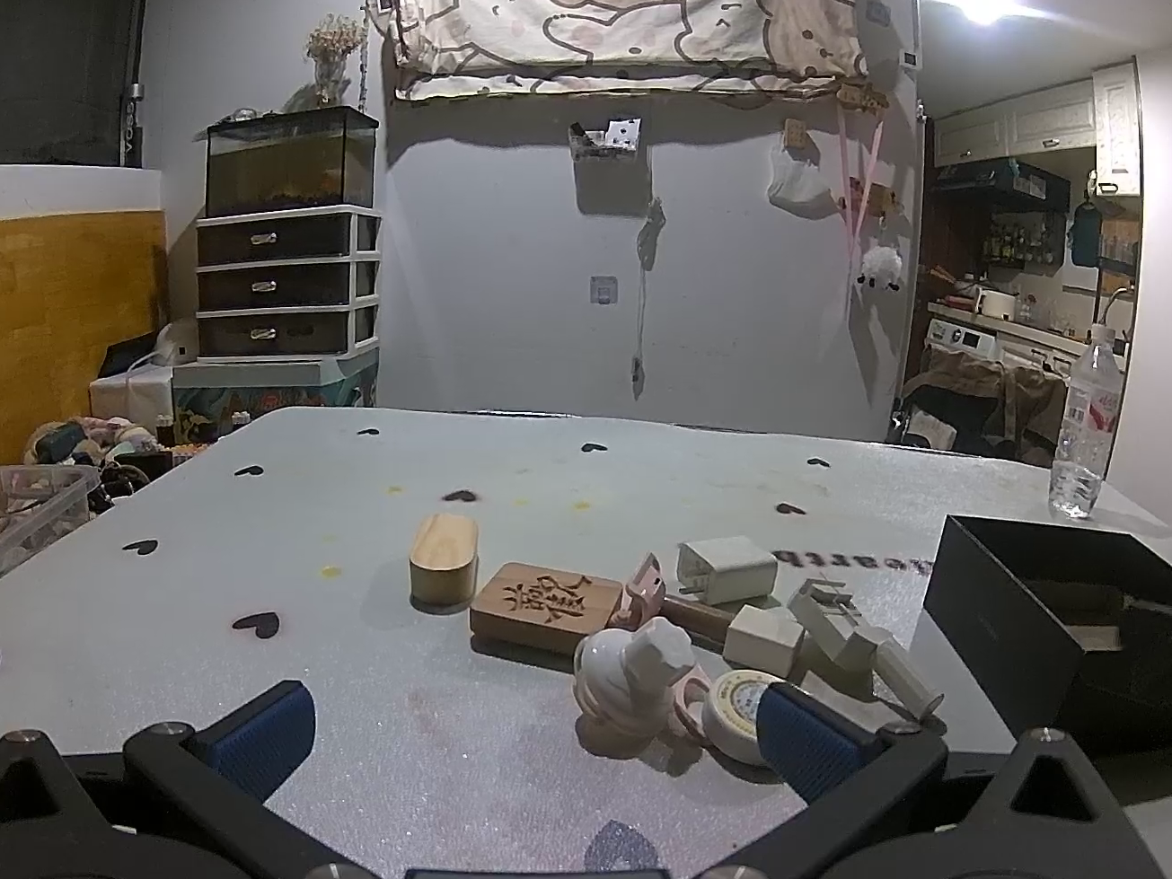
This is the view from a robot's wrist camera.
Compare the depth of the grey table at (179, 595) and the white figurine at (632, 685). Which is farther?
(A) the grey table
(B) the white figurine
(A)
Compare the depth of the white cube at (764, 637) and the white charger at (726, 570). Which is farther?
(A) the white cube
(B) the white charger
(B)
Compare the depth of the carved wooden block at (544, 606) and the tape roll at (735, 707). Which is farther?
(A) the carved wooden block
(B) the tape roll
(A)
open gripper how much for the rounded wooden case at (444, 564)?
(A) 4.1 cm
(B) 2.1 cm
(A)
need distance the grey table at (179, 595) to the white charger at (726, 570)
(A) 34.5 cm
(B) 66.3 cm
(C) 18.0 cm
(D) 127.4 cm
(A)
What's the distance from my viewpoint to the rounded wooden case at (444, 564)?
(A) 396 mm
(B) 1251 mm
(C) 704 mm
(A)
